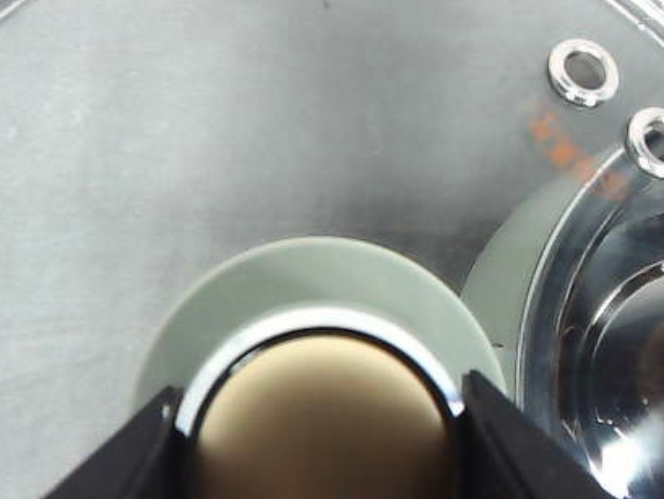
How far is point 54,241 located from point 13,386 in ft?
0.255

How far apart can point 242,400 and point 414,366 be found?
26 mm

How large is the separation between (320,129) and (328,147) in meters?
0.011

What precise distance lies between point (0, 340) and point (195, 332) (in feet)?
0.999

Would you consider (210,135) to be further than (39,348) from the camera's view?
Yes

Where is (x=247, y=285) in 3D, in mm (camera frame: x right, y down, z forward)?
(-14, 6, 126)

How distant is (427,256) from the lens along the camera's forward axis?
412mm

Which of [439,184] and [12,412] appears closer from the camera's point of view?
[12,412]

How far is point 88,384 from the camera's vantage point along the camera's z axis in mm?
387

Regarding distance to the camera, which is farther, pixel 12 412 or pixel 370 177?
pixel 370 177

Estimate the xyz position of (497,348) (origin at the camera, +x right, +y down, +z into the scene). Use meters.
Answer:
(0.063, 0.038, 0.281)

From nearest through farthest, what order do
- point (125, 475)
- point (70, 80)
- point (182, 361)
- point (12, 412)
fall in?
point (125, 475) → point (182, 361) → point (12, 412) → point (70, 80)

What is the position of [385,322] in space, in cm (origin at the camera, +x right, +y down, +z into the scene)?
(0.8, 1.1, 11.1)

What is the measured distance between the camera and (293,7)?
409mm

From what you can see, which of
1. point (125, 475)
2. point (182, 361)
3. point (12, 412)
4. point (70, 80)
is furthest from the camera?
point (70, 80)

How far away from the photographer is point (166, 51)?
412 mm

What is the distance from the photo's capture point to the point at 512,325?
282 mm

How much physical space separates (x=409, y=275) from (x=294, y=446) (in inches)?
1.57

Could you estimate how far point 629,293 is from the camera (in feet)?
0.951

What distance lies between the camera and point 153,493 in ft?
0.332

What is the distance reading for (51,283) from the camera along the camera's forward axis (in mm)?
398

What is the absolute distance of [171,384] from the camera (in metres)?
0.123

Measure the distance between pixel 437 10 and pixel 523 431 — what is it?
1.140 ft
